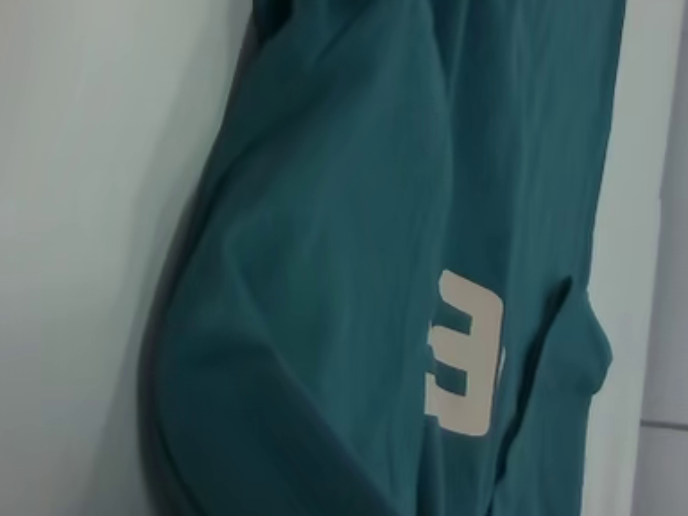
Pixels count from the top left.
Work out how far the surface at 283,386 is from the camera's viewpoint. 0.198 m
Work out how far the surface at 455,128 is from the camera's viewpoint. 0.378 m
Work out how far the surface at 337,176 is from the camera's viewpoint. 0.233 m
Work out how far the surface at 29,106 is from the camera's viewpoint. 0.169 m
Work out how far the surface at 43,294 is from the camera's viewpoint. 0.173 m
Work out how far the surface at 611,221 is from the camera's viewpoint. 0.735 m
